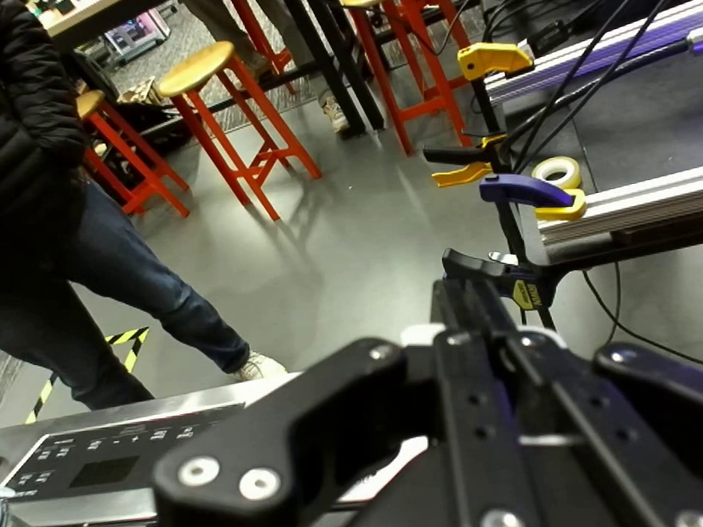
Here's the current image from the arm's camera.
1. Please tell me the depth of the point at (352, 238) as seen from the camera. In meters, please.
~2.205 m
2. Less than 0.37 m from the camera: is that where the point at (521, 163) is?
No
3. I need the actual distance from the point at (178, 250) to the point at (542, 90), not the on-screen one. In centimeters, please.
~236.8 cm
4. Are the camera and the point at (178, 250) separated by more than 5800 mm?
No
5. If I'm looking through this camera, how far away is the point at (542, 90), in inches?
~25.7 in
